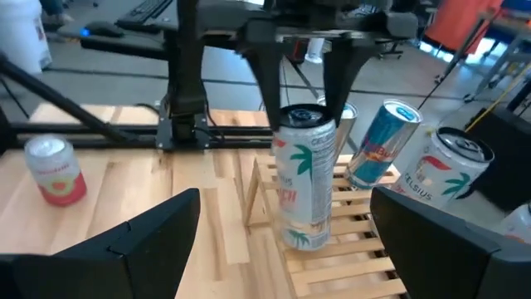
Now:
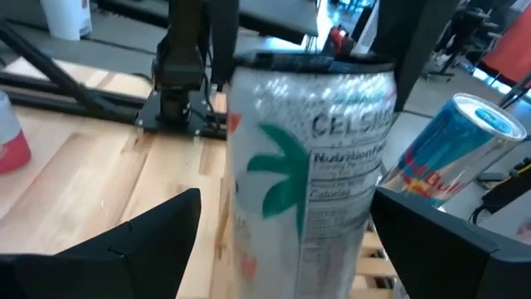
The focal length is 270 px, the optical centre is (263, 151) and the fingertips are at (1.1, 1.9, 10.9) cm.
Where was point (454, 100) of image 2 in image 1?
[383, 103]
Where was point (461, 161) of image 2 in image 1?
[393, 138]
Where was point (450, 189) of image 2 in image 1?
[391, 155]
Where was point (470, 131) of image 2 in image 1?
[393, 121]
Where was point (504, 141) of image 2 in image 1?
[411, 124]
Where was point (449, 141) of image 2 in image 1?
[384, 128]
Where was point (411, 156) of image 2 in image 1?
[366, 140]
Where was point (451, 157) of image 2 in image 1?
[387, 137]
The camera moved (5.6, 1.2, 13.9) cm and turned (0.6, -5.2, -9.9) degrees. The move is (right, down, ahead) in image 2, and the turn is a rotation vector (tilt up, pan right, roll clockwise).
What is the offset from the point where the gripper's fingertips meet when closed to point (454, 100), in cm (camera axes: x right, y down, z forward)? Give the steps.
Same point in image 1: (383, 103)
Lens distortion: small
Corrected for the turn = (383, 103) rotated by (-0.6, 5.2, 9.9) degrees = (420, 128)
Disparity in x = 420 - 454 = -34 px
Pixels from centre = 420 - 263 = 157 px
Depth = (focal length * move right - pixels from centre * move ahead) / disparity = (270 * 5.6 - 157 * 13.9) / (-34) = (1512 - 2182.3) / (-34) = -670.3 / (-34) = 19.7 cm
Right of the camera ~ 14.1 cm
Down from the camera ~ -3.8 cm
Offset = (right, down, depth) - fingertips = (14.1, -3.8, 19.7) - (1.1, 1.9, 10.9) = (13.0, -5.7, 8.8) cm
Is that point where the fingertips would close? no
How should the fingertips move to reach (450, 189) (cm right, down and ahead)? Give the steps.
Same point in image 1: (391, 155)
Lens distortion: small
Corrected for the turn = (391, 155) rotated by (-0.6, 5.2, 9.9) degrees = (419, 183)
Disparity in x = 419 - 450 = -31 px
Pixels from centre = 419 - 263 = 156 px
Depth = (focal length * move right - pixels from centre * move ahead) / disparity = (270 * 5.6 - 156 * 13.9) / (-31) = (1512 - 2168.4) / (-31) = -656.4 / (-31) = 21.2 cm
Right of the camera ~ 14.8 cm
Down from the camera ~ 3.1 cm
Offset = (right, down, depth) - fingertips = (14.8, 3.1, 21.2) - (1.1, 1.9, 10.9) = (13.7, 1.2, 10.3) cm
Is that point where the fingertips would close? no
